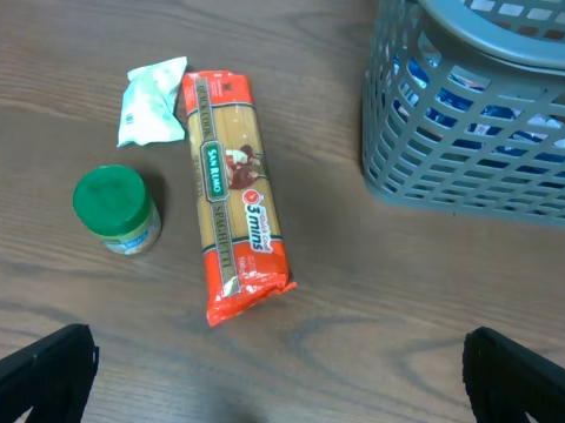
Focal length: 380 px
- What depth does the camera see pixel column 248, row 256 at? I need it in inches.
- About 15 in.
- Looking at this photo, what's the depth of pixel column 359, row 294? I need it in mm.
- About 422 mm.
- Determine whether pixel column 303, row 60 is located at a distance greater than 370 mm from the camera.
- Yes.
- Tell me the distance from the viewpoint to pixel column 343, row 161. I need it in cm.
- About 49 cm.
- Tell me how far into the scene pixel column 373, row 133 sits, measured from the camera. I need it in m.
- About 0.40 m.
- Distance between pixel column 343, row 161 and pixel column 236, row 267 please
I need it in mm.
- About 201 mm.
